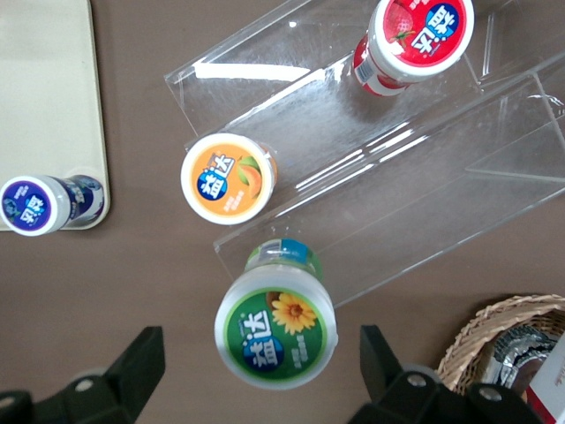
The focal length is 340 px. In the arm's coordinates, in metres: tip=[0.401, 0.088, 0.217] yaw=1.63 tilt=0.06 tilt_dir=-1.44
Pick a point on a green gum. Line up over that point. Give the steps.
Green gum: pixel (274, 329)
Where the gripper would land: (265, 329)
Error right in the image: about 0.005 m
Error up in the image: about 0.004 m
Image right, in the arm's axes = (cos(yaw), sin(yaw)) = (cos(1.63), sin(1.63)) = (-0.059, 0.998)
Image up, in the arm's axes = (-sin(yaw), cos(yaw)) = (-0.998, -0.059)
Move = error right * image right + error up * image up = 0.005 * (-0.059, 0.998) + 0.004 * (-0.998, -0.059) = (-0.004, 0.005) m
New position = tip + move = (0.401, 0.088) + (-0.004, 0.005) = (0.397, 0.093) m
Length of the move = sqrt((-0.004)^2 + 0.005^2) = 0.006 m
Already lined up (within 0.02 m)? 0.006 < 0.02, so yes
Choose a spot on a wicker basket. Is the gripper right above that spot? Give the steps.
Wicker basket: pixel (483, 332)
Where the gripper would land: (265, 329)
Error right in the image: about 0.191 m
Error up in the image: about -0.092 m
Image right, in the arm's axes = (cos(yaw), sin(yaw)) = (cos(1.63), sin(1.63)) = (-0.059, 0.998)
Image up, in the arm's axes = (-sin(yaw), cos(yaw)) = (-0.998, -0.059)
Move = error right * image right + error up * image up = 0.191 * (-0.059, 0.998) + (-0.092) * (-0.998, -0.059) = (0.081, 0.196) m
New position = tip + move = (0.401, 0.088) + (0.081, 0.196) = (0.482, 0.284) m
Length of the move = sqrt(0.081^2 + 0.196^2) = 0.212 m
Lined up (within 0.02 m)? 0.212 >= 0.02, so no
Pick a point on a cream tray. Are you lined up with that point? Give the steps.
Cream tray: pixel (48, 87)
Where the gripper would land: (265, 329)
Error right in the image: about -0.259 m
Error up in the image: about 0.164 m
Image right, in the arm's axes = (cos(yaw), sin(yaw)) = (cos(1.63), sin(1.63)) = (-0.059, 0.998)
Image up, in the arm's axes = (-sin(yaw), cos(yaw)) = (-0.998, -0.059)
Move = error right * image right + error up * image up = -0.259 * (-0.059, 0.998) + 0.164 * (-0.998, -0.059) = (-0.148, -0.268) m
New position = tip + move = (0.401, 0.088) + (-0.148, -0.268) = (0.253, -0.180) m
Length of the move = sqrt((-0.148)^2 + (-0.268)^2) = 0.306 m
Lined up (within 0.02 m)? 0.306 >= 0.02, so no
